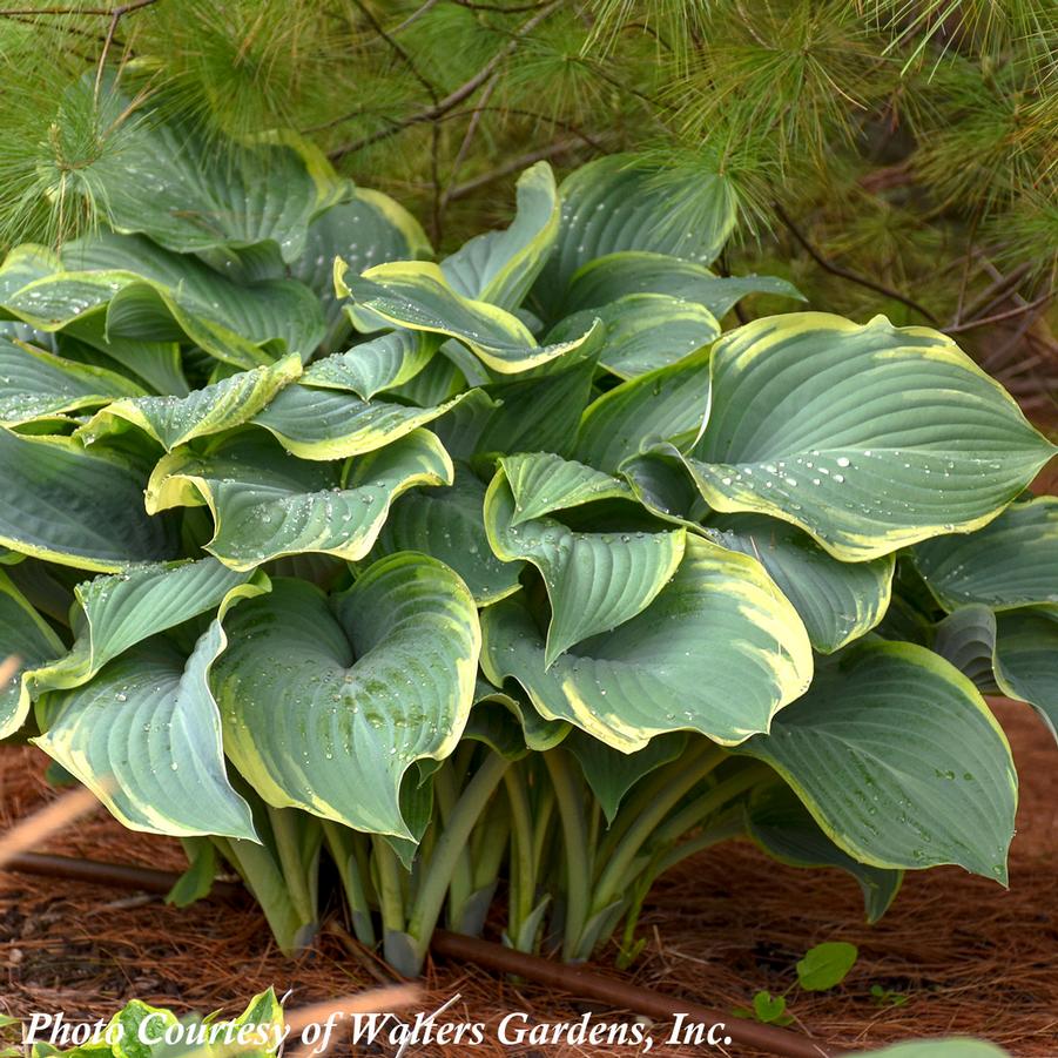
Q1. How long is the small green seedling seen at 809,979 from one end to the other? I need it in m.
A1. 0.10

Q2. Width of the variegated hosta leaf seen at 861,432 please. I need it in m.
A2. 0.18

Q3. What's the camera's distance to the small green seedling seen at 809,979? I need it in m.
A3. 1.47

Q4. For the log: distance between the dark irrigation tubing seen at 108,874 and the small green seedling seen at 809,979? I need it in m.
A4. 0.58

